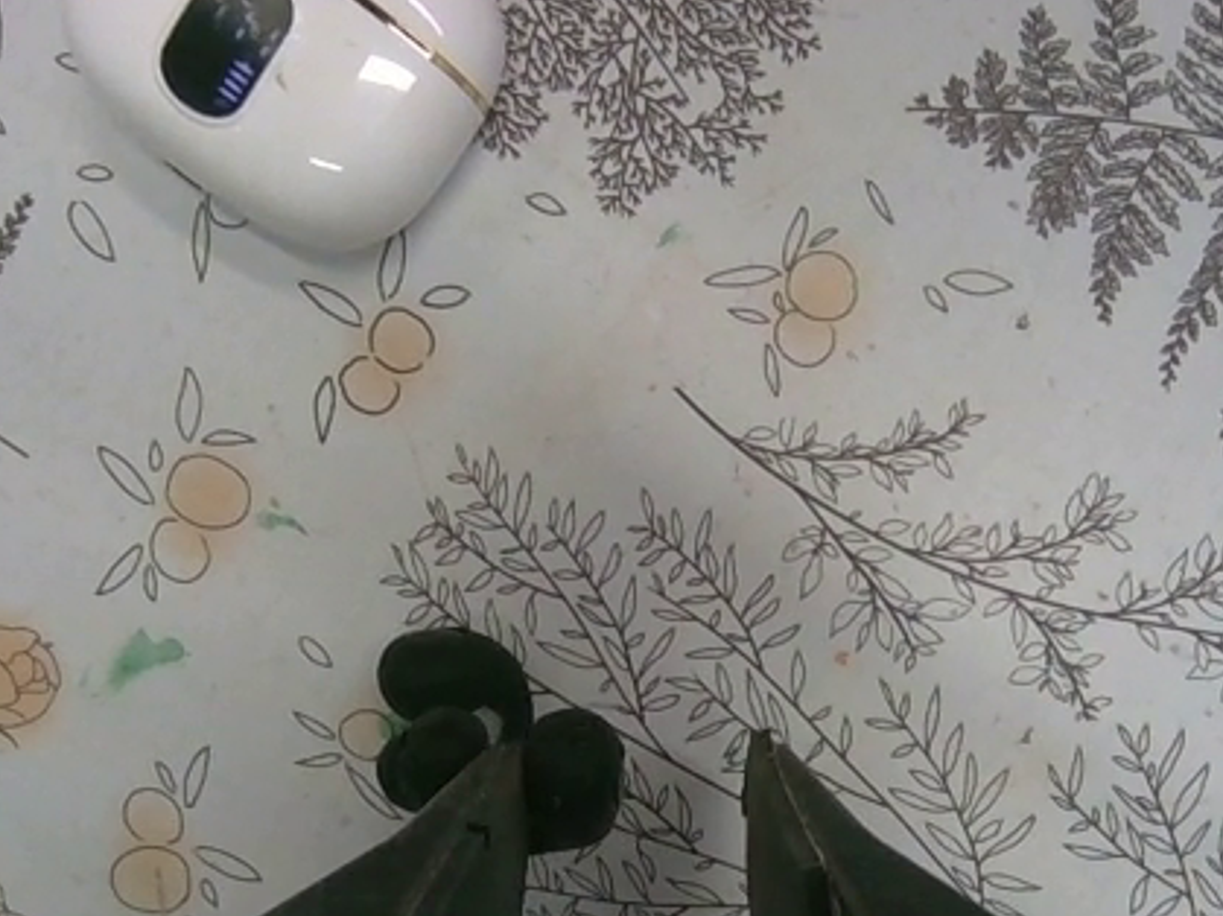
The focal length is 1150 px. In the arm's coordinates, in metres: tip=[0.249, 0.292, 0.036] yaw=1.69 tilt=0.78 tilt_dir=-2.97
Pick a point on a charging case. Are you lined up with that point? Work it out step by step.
Charging case: at (305, 56)
Spot straight below the gripper: (644, 737)
Error right in the image ≈ -0.041 m
Error up in the image ≈ 0.088 m
Image right, in the arm's axes = (cos(yaw), sin(yaw)) = (cos(1.69), sin(1.69)) = (-0.119, 0.993)
Image up, in the arm's axes = (-sin(yaw), cos(yaw)) = (-0.993, -0.119)
Move = error right × image right + error up × image up = -0.041 × (-0.119, 0.993) + 0.088 × (-0.993, -0.119) = (-0.083, -0.051) m
New position = tip + move = (0.249, 0.292) + (-0.083, -0.051) = (0.166, 0.241) m
Length of the move = √((-0.083)² + (-0.051)²) = 0.097 m
Lined up (within 0.02 m)? 0.097 ≥ 0.02, so no
